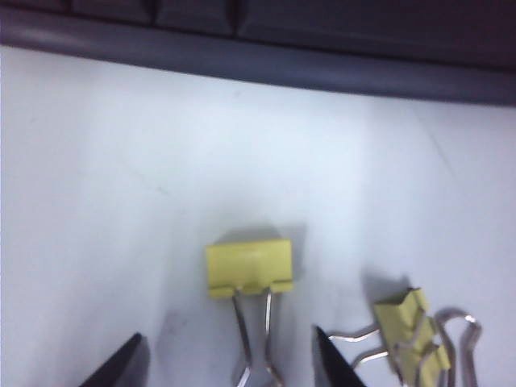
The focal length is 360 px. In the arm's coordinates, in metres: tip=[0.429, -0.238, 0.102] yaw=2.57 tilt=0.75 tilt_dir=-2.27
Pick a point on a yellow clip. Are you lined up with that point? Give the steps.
Yellow clip: at (249, 268)
Spot straight below the gripper: (227, 333)
Gap right in the picture ≈ 0.005 m
Gap up in the picture ≈ 0.019 m
Picture right, in the arm's axes = (cos(yaw), sin(yaw)) = (cos(2.57), sin(2.57)) = (-0.841, 0.541)
Picture up, in the arm's axes = (-sin(yaw), cos(yaw)) = (-0.541, -0.841)
Move = gap right · picture right + gap up · picture up = 0.005 · (-0.841, 0.541) + 0.019 · (-0.541, -0.841) = (-0.014, -0.013) m
Target = tip + move = (0.429, -0.238) + (-0.014, -0.013) = (0.415, -0.251) m
Distance to move = √((-0.014)² + (-0.013)²) = 0.019 m
Lined up (within 0.02 m)? 0.019 < 0.02, so yes
